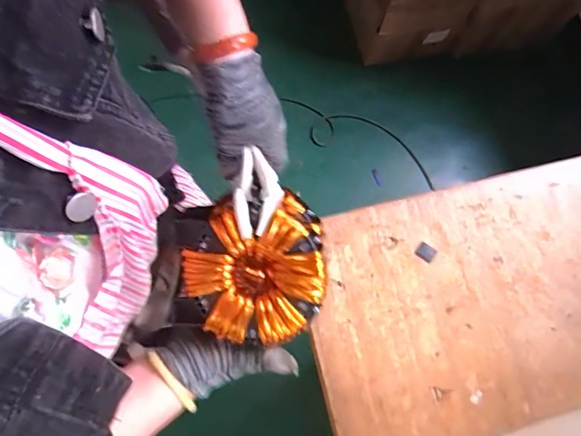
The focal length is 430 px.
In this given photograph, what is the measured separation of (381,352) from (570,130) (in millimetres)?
1198

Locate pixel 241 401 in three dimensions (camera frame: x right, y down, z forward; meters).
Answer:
(-0.143, 0.534, 1.261)

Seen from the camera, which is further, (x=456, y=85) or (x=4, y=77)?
(x=456, y=85)

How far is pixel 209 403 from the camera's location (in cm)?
127.1

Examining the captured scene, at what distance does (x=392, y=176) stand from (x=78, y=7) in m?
1.312

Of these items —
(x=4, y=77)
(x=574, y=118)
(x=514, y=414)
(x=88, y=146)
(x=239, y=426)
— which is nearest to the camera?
(x=4, y=77)

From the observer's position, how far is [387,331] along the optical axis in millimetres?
653

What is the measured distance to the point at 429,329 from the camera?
2.154ft

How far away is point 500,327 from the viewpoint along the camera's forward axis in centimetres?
66.3

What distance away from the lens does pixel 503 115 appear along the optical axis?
4.827 ft

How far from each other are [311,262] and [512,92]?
1397 mm

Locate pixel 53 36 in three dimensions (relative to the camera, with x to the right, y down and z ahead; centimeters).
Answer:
(-11.7, -8.9, 21.4)

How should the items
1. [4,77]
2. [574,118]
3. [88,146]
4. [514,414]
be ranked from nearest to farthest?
1. [4,77]
2. [88,146]
3. [514,414]
4. [574,118]

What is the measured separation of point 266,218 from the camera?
0.401 m

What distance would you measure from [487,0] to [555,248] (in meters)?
0.983

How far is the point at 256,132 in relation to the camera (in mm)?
400

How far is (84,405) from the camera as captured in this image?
0.250 metres

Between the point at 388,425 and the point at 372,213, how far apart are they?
311 millimetres

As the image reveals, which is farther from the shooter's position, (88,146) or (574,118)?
(574,118)

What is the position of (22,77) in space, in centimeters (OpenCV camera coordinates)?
(-12.7, -6.6, 20.5)

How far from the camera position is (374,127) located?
1509 mm

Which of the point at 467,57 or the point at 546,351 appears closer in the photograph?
the point at 546,351

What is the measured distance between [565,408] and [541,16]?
1.242 meters
